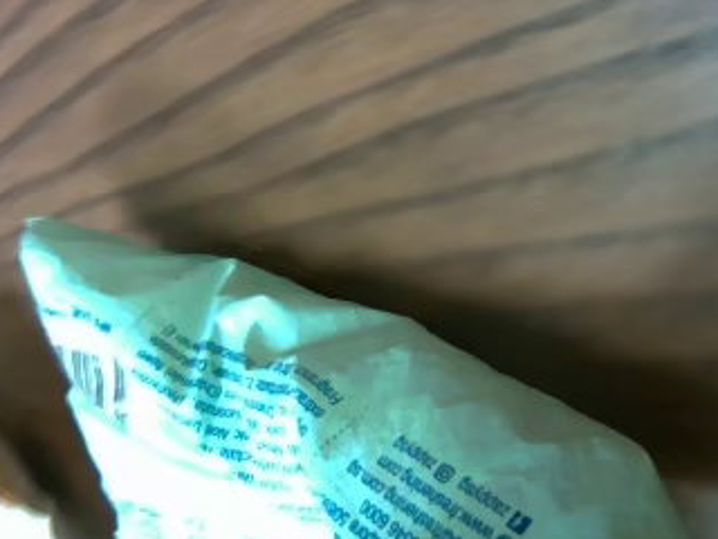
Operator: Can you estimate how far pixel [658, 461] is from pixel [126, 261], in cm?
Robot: The actual distance between pixel [126, 261] and pixel [658, 461] is close to 8.3 cm.
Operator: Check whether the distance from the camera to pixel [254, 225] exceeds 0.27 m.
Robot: No.
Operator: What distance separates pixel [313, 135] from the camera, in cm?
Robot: The distance between the lens and pixel [313, 135] is 10.5 cm.
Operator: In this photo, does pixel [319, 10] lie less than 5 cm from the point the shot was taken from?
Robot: No.
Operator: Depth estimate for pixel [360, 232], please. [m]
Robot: In this image, the depth of pixel [360, 232] is roughly 0.106 m.
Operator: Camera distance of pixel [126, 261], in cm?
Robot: The estimated depth of pixel [126, 261] from the camera is 11.8 cm.
